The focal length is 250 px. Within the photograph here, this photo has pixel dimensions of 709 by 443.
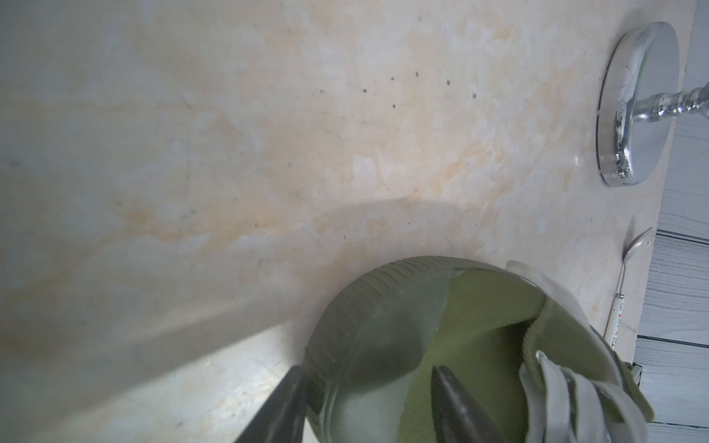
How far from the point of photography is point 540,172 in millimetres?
200

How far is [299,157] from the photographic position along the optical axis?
10.1 centimetres

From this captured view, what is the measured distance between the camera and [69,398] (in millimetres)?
76

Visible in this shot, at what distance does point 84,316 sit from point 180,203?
41 mm

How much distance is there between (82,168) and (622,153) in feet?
1.247

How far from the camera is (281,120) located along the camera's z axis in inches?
3.75

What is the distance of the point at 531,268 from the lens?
0.680ft

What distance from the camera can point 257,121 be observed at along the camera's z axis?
9.1cm

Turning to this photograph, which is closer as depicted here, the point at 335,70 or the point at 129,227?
the point at 129,227

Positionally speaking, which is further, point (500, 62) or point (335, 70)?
point (500, 62)

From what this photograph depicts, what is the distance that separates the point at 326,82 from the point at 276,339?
0.341 ft

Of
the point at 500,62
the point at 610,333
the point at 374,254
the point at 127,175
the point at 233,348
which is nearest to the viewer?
the point at 127,175

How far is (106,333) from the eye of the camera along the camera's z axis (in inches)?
3.09

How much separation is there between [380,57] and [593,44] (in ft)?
0.743

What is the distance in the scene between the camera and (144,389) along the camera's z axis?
8.6 cm

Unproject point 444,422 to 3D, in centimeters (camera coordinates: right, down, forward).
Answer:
(2.6, 5.7, 8.0)

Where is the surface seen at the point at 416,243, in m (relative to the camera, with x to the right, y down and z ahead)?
(0.031, 0.005, 0.142)

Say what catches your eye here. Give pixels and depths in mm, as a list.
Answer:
- spoon (637, 242): 344 mm
